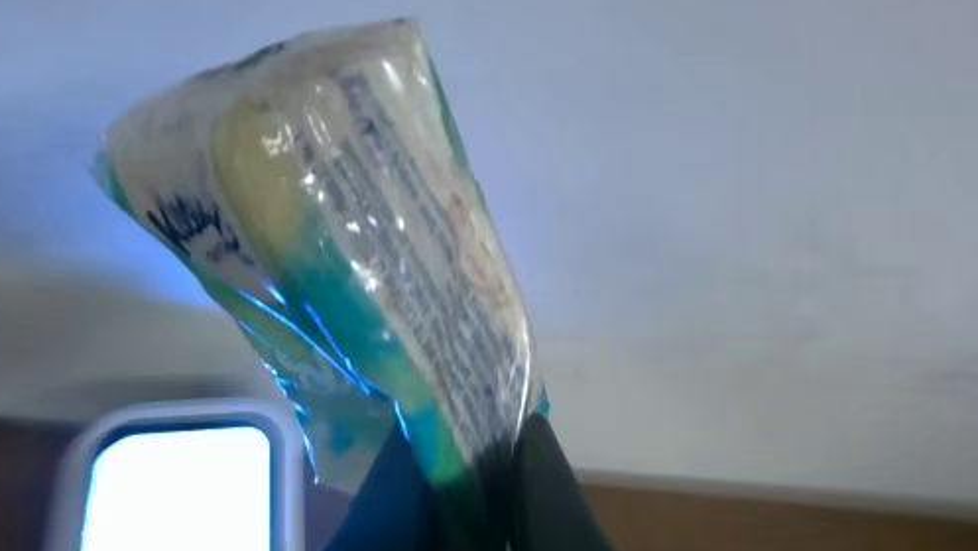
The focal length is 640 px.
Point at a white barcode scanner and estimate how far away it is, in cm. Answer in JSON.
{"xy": [180, 487], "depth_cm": 25.6}
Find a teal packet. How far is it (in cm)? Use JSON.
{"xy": [288, 168], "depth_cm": 6.6}
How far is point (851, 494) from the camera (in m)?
0.427
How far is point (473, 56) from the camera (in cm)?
19.9
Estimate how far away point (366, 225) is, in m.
0.071
